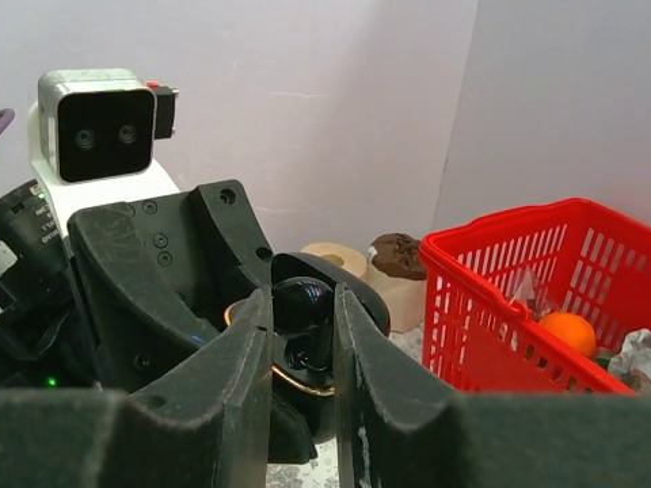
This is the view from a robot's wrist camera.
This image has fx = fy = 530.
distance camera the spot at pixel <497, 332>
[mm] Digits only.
548
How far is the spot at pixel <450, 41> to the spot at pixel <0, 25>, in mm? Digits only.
652
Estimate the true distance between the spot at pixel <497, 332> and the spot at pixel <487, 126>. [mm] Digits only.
472
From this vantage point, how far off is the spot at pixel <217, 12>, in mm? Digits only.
681
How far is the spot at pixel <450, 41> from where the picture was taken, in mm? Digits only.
877
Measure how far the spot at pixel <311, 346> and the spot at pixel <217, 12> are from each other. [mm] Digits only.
636
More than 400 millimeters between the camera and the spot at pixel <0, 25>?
yes
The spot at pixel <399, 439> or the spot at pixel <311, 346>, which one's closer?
spot at pixel <399, 439>
